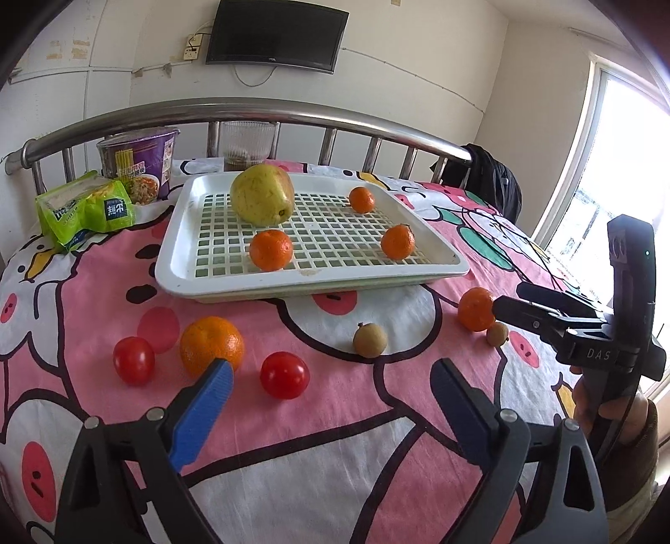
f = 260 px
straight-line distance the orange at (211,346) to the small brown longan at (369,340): 105 millimeters.
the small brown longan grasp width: 26 millimeters.
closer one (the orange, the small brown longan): The orange.
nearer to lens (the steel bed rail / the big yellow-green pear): The big yellow-green pear.
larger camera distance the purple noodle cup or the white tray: The purple noodle cup.
